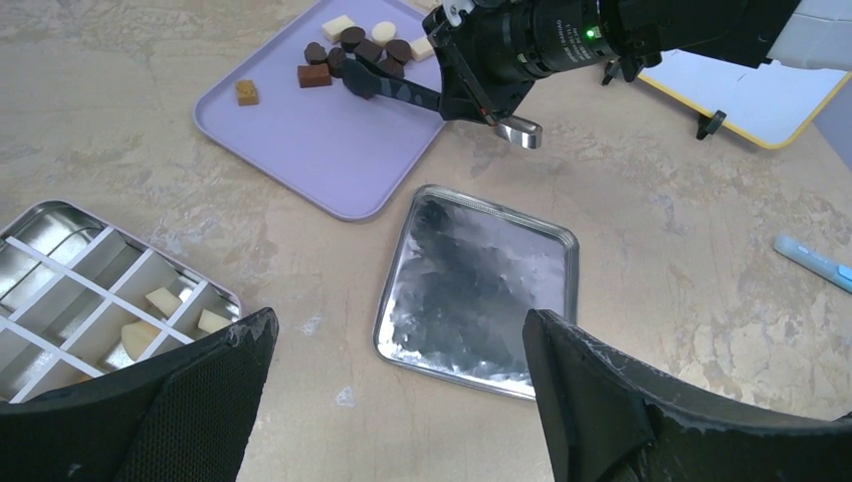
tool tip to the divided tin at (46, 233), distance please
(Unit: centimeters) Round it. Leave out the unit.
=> 34
